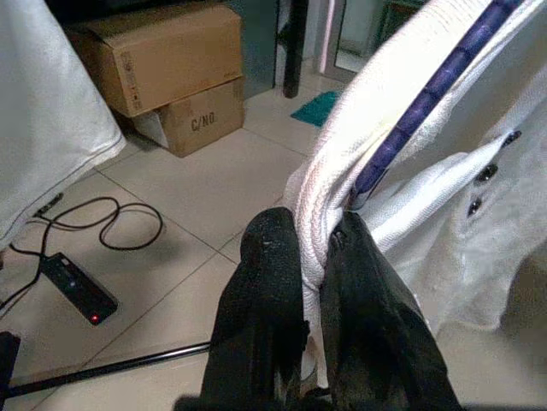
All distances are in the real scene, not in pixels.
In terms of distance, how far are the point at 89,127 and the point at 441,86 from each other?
18.35 inches

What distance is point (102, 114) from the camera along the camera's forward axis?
0.449 metres

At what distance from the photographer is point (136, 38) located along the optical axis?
92.1 centimetres

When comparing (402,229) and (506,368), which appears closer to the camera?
(402,229)

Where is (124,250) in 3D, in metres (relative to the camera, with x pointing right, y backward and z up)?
(-0.410, -0.933, -0.119)

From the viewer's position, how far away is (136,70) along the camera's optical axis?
0.955 meters

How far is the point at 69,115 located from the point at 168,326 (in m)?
0.535

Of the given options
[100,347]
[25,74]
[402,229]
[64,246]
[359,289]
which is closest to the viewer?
[359,289]

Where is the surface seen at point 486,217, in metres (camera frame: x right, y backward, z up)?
(0.100, -0.164, -0.005)

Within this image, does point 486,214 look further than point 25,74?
No

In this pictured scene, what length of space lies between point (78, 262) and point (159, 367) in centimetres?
36.6

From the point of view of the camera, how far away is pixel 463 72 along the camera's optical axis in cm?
7.1

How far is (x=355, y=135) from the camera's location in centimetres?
7.5

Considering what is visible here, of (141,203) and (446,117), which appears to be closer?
(446,117)

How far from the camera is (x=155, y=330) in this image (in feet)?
2.584

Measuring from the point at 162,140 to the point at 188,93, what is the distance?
0.729ft

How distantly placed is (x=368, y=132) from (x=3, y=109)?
458 millimetres

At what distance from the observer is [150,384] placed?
0.711 meters

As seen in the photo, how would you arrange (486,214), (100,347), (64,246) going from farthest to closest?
(64,246), (100,347), (486,214)

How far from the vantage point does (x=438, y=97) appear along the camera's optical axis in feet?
0.232

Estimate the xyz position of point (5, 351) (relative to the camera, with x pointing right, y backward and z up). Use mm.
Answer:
(-551, -703, -295)

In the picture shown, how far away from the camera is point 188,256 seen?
3.065 feet

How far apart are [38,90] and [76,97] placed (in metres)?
0.039
